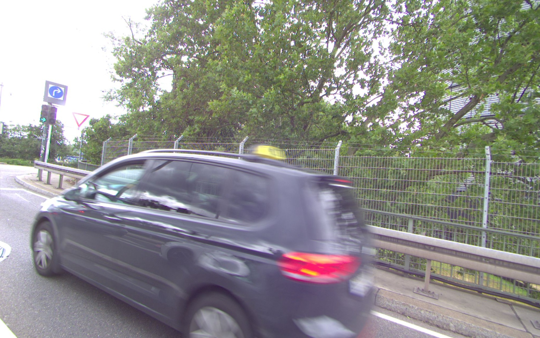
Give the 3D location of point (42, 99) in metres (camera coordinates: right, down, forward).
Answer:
(-11.08, -3.57, 13.41)

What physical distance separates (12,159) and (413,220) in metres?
53.1

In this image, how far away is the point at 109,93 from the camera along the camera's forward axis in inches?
766

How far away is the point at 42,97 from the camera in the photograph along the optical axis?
13441mm

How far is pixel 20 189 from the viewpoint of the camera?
10.1m

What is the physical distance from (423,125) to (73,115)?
53.5 feet

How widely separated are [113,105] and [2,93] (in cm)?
989

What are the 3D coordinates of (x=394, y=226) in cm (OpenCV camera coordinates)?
(97, 38, 219)

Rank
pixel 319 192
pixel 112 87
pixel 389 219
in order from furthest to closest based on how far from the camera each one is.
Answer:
pixel 112 87 → pixel 389 219 → pixel 319 192

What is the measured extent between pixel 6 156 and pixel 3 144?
2.18 metres

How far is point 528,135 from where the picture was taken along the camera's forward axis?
658 cm

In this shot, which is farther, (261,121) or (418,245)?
(261,121)

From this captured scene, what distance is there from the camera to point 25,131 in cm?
4681

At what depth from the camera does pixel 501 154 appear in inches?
216

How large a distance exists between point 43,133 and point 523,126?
177 feet

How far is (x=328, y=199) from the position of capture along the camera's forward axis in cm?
179

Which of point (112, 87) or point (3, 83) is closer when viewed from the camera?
point (112, 87)

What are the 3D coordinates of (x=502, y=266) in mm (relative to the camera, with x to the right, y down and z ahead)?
(2953, 1098, 3548)

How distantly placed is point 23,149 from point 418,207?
53.6m

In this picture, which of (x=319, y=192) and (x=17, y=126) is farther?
(x=17, y=126)

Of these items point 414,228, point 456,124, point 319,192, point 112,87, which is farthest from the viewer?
point 112,87

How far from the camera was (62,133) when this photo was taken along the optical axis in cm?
4320

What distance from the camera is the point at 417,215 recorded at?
5.68 m
